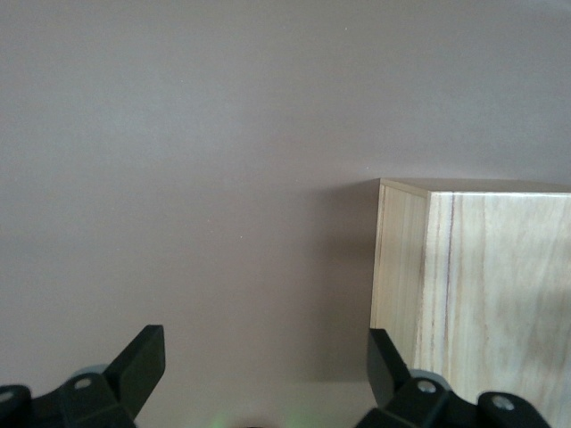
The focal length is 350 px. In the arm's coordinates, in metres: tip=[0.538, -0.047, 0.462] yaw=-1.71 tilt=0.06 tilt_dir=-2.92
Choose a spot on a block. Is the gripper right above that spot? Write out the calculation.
Block: pixel (473, 278)
Going straight down, the gripper lands at: (277, 214)
Gap right in the image ≈ 0.249 m
Gap up in the image ≈ -0.060 m
Image right, in the arm's axes = (cos(yaw), sin(yaw)) = (cos(-1.71), sin(-1.71)) = (-0.139, -0.990)
Image up, in the arm's axes = (-sin(yaw), cos(yaw)) = (0.990, -0.139)
Move = gap right × image right + gap up × image up = 0.249 × (-0.139, -0.990) + (-0.060) × (0.990, -0.139) = (-0.094, -0.238) m
New position = tip + move = (0.538, -0.047) + (-0.094, -0.238) = (0.444, -0.285) m
Length of the move = √((-0.094)² + (-0.238)²) = 0.256 m
Lined up (within 0.02 m)? 0.256 ≥ 0.02, so no
